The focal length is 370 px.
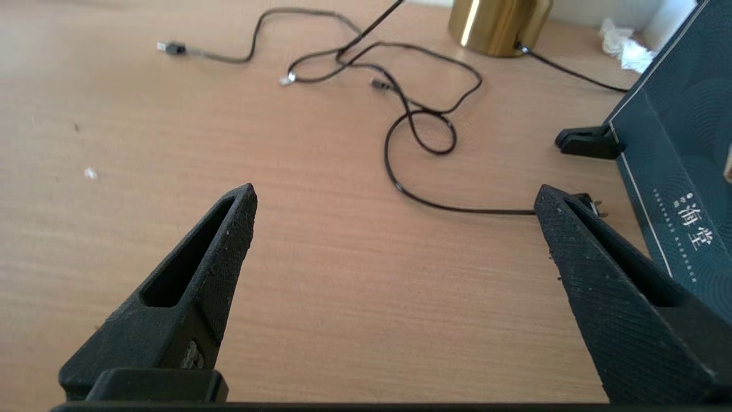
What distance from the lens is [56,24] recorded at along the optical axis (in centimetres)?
43.2

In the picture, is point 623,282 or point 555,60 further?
point 555,60

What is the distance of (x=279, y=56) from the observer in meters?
0.430

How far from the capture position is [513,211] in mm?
330

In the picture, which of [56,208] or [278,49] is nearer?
[56,208]

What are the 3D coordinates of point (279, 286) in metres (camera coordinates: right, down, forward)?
(-0.067, 0.058, 0.276)

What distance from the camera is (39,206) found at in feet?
0.973

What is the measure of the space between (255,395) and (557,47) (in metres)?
0.527

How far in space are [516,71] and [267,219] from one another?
34.8 cm

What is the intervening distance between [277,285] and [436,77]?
0.984 ft

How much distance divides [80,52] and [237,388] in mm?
412

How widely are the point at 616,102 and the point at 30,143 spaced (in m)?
0.612

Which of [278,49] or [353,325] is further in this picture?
[278,49]

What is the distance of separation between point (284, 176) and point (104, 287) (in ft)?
0.521

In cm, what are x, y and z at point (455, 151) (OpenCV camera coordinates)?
(8.6, -5.7, 36.8)

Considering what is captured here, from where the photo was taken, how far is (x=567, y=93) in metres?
0.432

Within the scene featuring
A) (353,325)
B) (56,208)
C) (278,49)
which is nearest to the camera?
(353,325)

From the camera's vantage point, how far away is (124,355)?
6.2cm

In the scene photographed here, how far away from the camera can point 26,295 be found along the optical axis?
0.257 metres

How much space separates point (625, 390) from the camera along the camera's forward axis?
0.257 ft

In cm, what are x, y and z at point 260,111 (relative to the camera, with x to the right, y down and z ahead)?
(-11.1, -10.0, 37.7)

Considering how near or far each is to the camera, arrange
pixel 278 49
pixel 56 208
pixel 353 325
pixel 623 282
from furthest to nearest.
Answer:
pixel 278 49 > pixel 56 208 > pixel 353 325 > pixel 623 282

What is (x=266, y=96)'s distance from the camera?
0.390m
